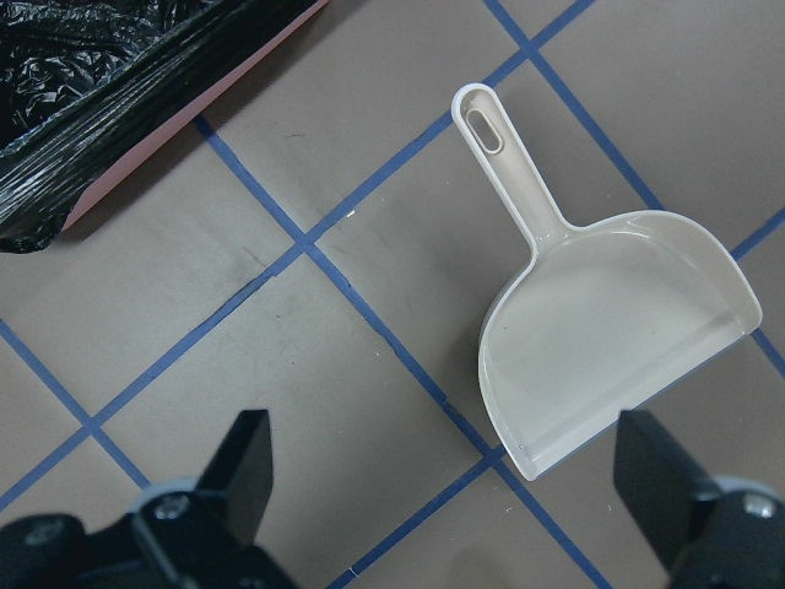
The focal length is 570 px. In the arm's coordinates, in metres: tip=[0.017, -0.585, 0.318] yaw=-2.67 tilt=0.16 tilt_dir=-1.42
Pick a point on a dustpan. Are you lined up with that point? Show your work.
Dustpan: at (622, 301)
Where the gripper would land: (406, 320)
Gap right in the picture ≈ 0.176 m
Gap up in the picture ≈ 0.013 m
Picture right, in the arm's axes = (cos(yaw), sin(yaw)) = (cos(-2.67), sin(-2.67)) = (-0.891, -0.454)
Picture up, in the arm's axes = (-sin(yaw), cos(yaw)) = (0.454, -0.891)
Move = gap right · picture right + gap up · picture up = 0.176 · (-0.891, -0.454) + 0.013 · (0.454, -0.891) = (-0.151, -0.091) m
Goal = tip + move = (0.017, -0.585) + (-0.151, -0.091) = (-0.134, -0.676) m
Distance to move = √((-0.151)² + (-0.091)²) = 0.176 m
Lined up (within 0.02 m)? 0.176 ≥ 0.02, so no
